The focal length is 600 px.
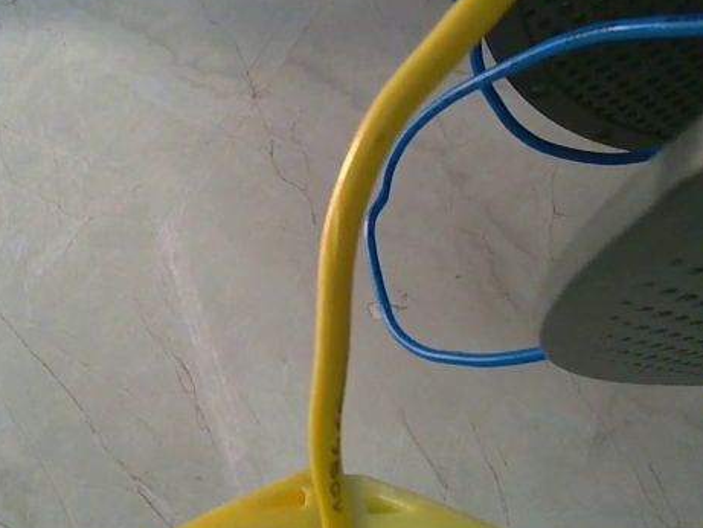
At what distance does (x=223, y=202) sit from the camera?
208 mm

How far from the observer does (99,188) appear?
0.219 metres

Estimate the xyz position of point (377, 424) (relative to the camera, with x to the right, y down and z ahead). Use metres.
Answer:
(0.008, 0.050, 0.185)

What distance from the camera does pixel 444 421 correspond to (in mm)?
182

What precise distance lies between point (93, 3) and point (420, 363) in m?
0.187

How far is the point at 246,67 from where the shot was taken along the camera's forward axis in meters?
0.214

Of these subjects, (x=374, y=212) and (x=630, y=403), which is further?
(x=374, y=212)

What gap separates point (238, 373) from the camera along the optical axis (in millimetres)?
197

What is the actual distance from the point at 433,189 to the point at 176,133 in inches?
3.76

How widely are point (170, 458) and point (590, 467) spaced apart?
13.2 centimetres

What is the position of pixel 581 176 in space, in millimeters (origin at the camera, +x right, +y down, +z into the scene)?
(70, -27, 185)

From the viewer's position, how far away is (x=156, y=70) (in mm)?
222

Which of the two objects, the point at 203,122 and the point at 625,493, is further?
the point at 203,122

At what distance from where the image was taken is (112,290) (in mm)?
211

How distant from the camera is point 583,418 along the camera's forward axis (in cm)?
17.5

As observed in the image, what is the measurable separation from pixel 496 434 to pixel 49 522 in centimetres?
15.5

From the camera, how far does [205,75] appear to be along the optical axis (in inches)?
8.55

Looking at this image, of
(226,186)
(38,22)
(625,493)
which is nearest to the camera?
(625,493)

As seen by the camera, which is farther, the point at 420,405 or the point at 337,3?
the point at 337,3

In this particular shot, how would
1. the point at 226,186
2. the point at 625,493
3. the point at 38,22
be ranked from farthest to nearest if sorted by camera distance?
1. the point at 38,22
2. the point at 226,186
3. the point at 625,493

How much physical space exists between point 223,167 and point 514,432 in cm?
12.9

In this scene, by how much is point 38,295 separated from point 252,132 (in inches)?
3.94

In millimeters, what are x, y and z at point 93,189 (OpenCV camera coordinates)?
(-96, -28, 219)
